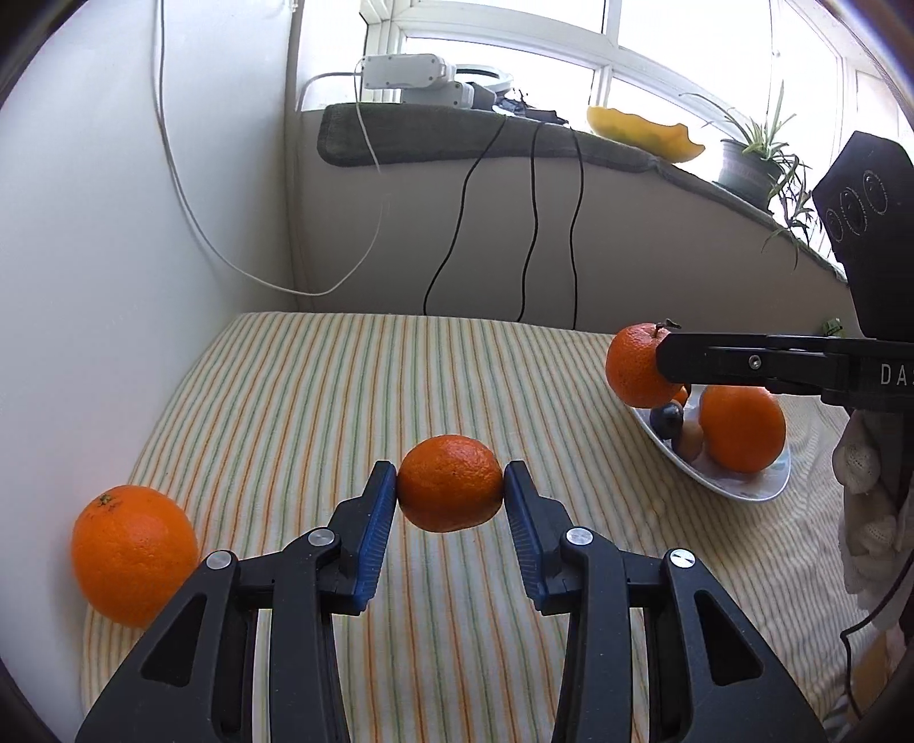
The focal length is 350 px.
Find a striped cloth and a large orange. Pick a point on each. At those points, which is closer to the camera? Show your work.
Striped cloth: at (277, 427), depth ≈ 20.0 cm
Large orange: at (449, 478), depth ≈ 10.9 cm
Depths: 10.9 < 20.0
Answer: large orange
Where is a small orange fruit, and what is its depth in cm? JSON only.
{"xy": [633, 375], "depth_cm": 12.2}
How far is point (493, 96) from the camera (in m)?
0.36
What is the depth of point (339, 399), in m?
0.22
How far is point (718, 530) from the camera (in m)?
0.16
